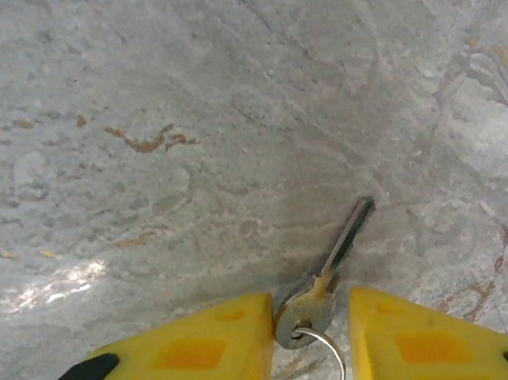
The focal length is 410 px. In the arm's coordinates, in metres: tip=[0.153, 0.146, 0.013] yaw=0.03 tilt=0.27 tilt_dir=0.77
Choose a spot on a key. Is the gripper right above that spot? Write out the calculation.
Key: at (308, 307)
Where the gripper would land: (311, 306)
Gap right in the picture ≈ -0.001 m
Gap up in the picture ≈ 0.000 m
Picture right, in the arm's axes = (cos(yaw), sin(yaw)) = (cos(0.03), sin(0.03)) = (1.000, 0.030)
Picture up, in the arm's axes = (-sin(yaw), cos(yaw)) = (-0.030, 1.000)
Move = gap right · picture right + gap up · picture up = -0.001 · (1.000, 0.030) + 0.000 · (-0.030, 1.000) = (-0.001, 0.000) m
New position = tip + move = (0.153, 0.146) + (-0.001, 0.000) = (0.152, 0.146) m
Distance to move = √((-0.001)² + 0.000²) = 0.001 m
Lined up (within 0.02 m)? 0.001 < 0.02, so yes
